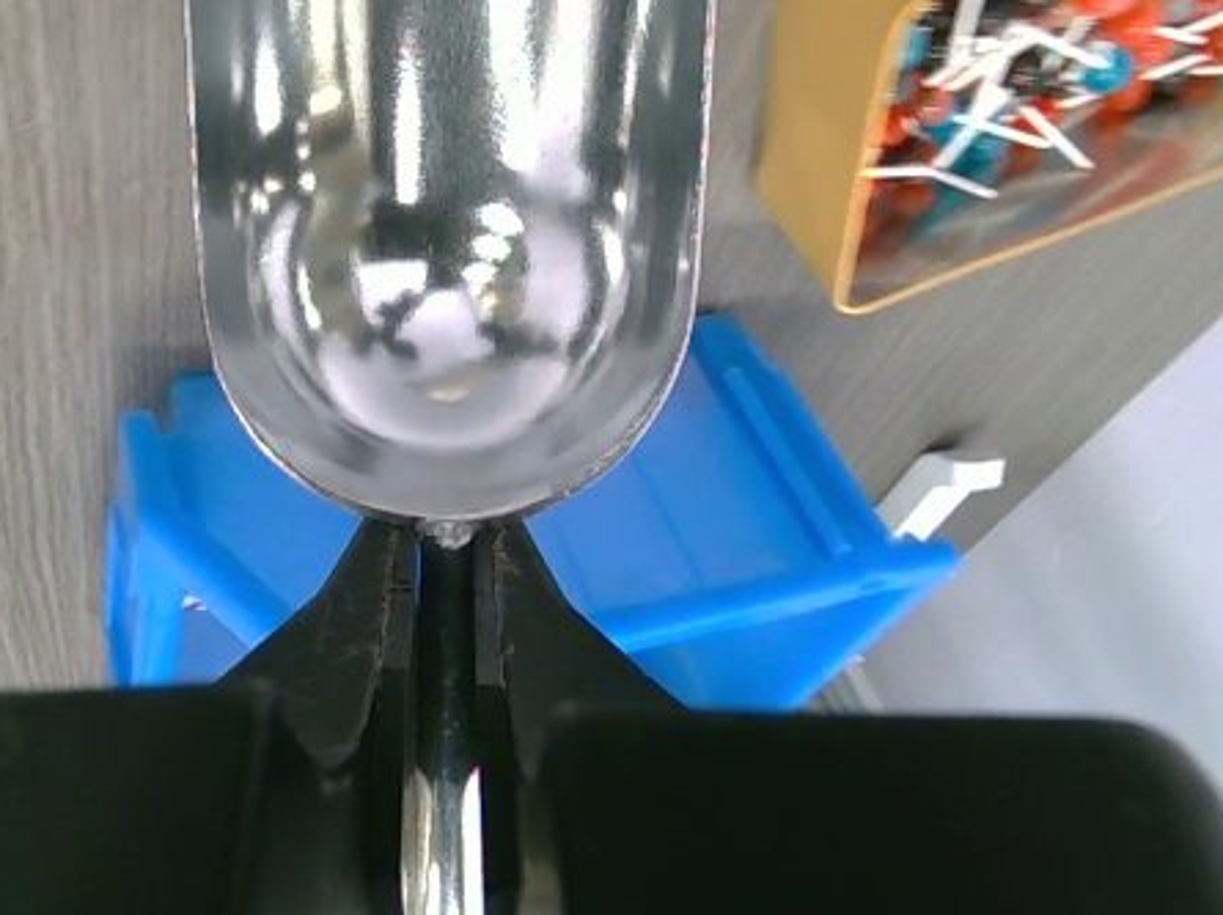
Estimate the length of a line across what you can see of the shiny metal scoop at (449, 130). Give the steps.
True size ≈ 5.5 cm
Opposite edges: (196, 130), (702, 130)
Size in the image = 702 − 196 = 506 px
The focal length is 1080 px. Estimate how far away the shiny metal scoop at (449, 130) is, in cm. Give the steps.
Distance from the camera = focal length × true size ÷ size in the image = 1080 × 5.5 ÷ 506 = 11.7 cm
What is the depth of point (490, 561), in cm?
11.1
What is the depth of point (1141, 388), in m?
0.584
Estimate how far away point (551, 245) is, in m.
0.117
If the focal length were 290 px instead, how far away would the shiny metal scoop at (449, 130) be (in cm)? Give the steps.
Distance from the camera = focal length × true size ÷ size in the image = 290 × 5.5 ÷ 506 = 3.2 cm
